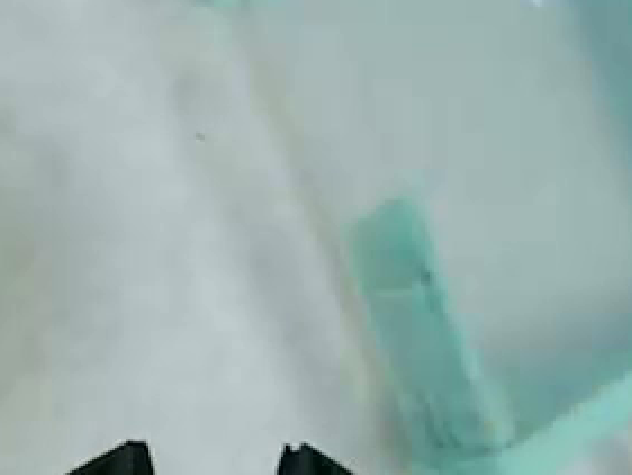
Operator: In terms of distance to the camera, which is greater: point (5, 190) or point (576, 467)?
Robot: point (576, 467)
Operator: Say which is more distant from the camera: point (77, 174) or point (617, 435).
Robot: point (617, 435)
Operator: What's the length of the vector from point (617, 435) to point (5, 190), in cm? Digits only.
Robot: 16.3
Operator: Point (491, 289) and point (329, 442): which one is nearer to the camera?
Robot: point (329, 442)
Operator: Tell me how far into the scene point (466, 302) sits, measured from the camera. Answer in cm. Digits only.
Robot: 24.7
